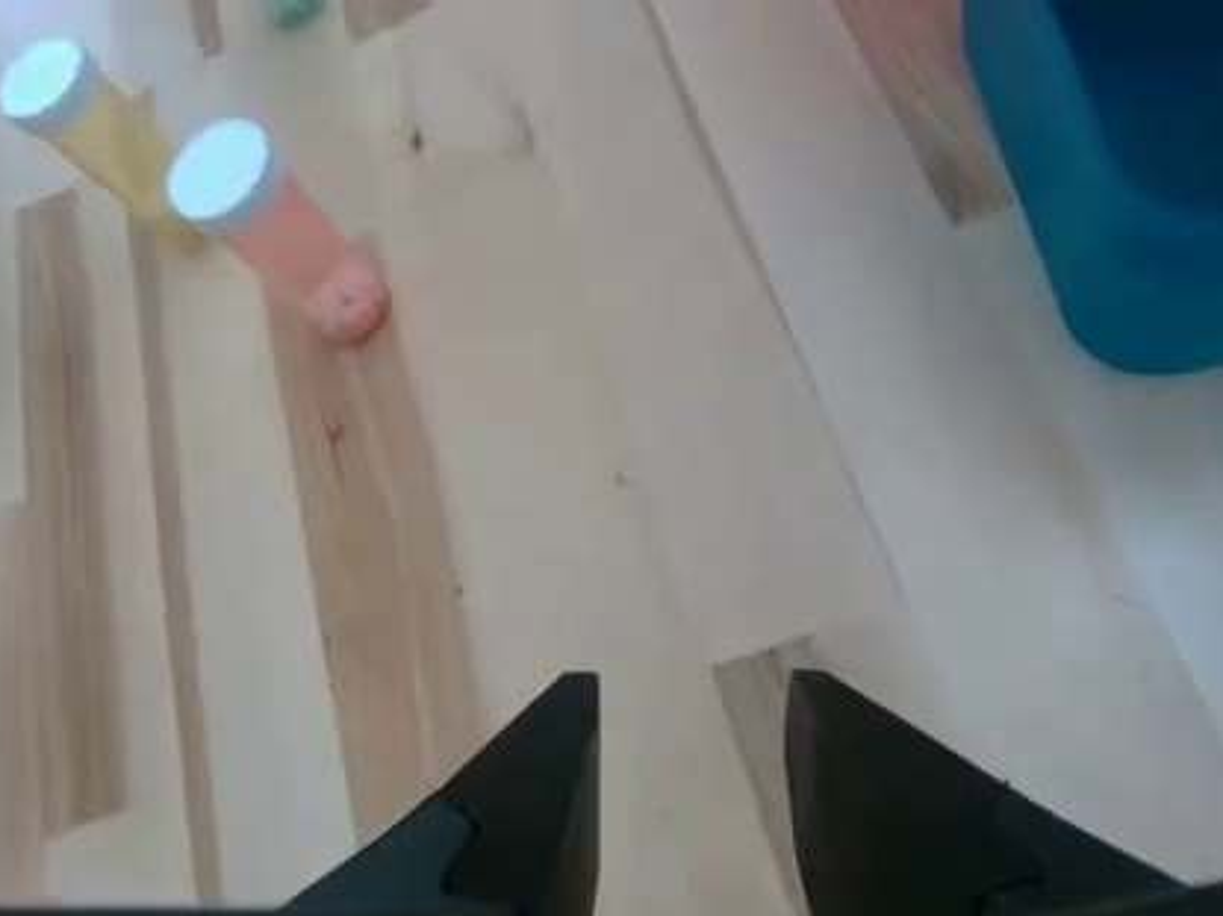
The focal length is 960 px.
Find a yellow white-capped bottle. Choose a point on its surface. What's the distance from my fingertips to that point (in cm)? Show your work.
Where the fingertips would meet: at (688, 710), depth ≈ 10.9 cm
Yellow white-capped bottle: at (66, 104), depth ≈ 24.0 cm
Forward = object depth − fingertip depth = 24.0 − 10.9 = 13.1 cm
Right of the fingertips ≈ -14.5 cm
Down from the fingertips ≈ -13.1 cm
Total distance = √(forward² + right² + down²) = √(13.1² + (-14.5)² + (-13.1)²) = 23.5 cm
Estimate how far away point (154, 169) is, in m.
0.28
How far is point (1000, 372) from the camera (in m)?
0.21
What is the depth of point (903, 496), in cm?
20.9
